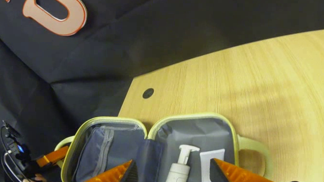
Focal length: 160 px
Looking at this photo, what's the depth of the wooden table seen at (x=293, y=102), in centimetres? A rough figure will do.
It's roughly 28 centimetres from the lens.
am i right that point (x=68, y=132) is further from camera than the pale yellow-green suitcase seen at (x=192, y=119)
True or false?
True.
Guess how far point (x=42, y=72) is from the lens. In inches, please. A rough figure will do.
Maybe 22 inches.
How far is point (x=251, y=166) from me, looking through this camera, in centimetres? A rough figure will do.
24 centimetres or so.
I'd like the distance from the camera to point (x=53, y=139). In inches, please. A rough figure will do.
Somewhere near 28 inches.
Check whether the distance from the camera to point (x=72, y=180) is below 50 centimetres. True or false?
True.
